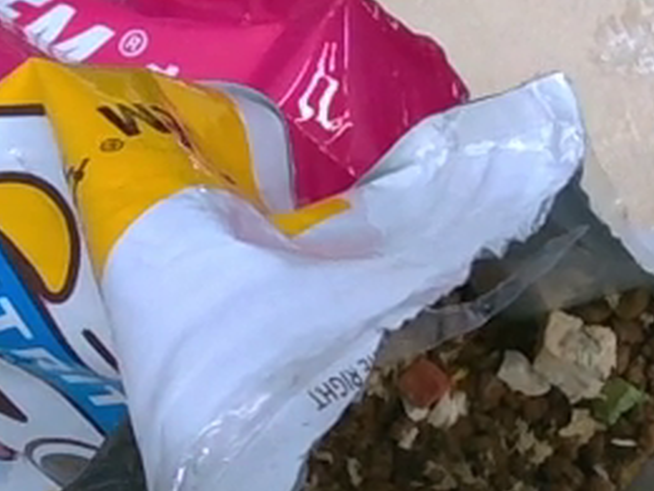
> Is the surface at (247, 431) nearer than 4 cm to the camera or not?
no
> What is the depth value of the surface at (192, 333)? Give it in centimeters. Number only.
10.2
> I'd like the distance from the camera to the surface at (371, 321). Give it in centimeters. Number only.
10.3
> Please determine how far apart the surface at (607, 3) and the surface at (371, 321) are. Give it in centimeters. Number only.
32.0
